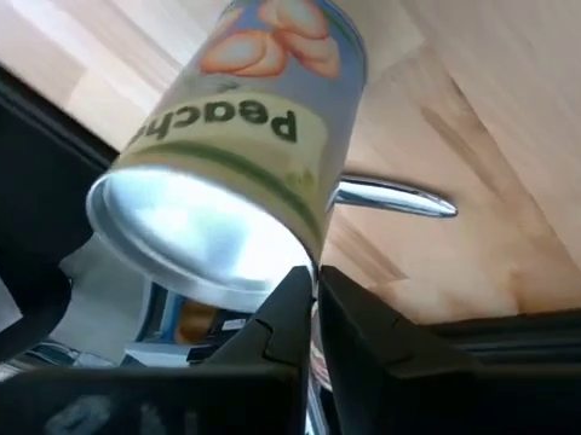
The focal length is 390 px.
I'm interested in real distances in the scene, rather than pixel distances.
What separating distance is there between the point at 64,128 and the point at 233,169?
0.654ft

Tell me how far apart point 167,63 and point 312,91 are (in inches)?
4.06

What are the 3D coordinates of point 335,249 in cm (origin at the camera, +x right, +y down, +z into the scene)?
(3.1, 2.2, 26.7)

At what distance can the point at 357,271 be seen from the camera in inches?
11.01

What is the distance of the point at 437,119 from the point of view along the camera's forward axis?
16.9 centimetres

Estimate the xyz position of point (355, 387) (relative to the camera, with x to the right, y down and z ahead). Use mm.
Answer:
(13, 34, 79)

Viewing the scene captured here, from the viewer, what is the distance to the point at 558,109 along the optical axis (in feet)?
0.498

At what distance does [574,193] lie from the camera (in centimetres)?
18.0

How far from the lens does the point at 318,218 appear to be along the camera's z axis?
0.099 meters

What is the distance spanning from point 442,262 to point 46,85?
0.256 metres

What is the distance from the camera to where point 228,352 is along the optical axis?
6.0cm

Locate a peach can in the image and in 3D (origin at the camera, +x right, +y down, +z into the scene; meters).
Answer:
(249,121), at (-0.010, -0.024, 0.097)

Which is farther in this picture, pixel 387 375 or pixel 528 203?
pixel 528 203

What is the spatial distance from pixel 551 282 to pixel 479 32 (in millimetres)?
165

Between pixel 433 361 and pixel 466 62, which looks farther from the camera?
pixel 466 62

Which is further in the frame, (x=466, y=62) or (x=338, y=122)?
(x=466, y=62)

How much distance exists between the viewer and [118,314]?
1.018 metres

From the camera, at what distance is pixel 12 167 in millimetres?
526
